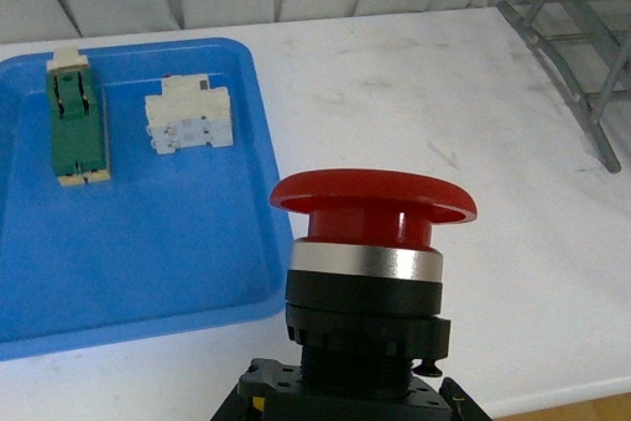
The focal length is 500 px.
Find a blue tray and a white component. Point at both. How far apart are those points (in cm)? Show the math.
Blue tray: pixel (172, 247), depth: about 41.1 cm
White component: pixel (191, 115), depth: about 43.8 cm
Gap in the image plane: about 11.8 cm
Depth gap = 43.8 - 41.1 = 2.7 cm
Straight-line distance = sqrt(gap in the image plane^2 + depth gap^2) = sqrt(11.8^2 + 2.7^2) = 12.1 cm
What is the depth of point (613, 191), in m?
0.471
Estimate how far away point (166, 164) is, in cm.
45.6
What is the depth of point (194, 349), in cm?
36.9
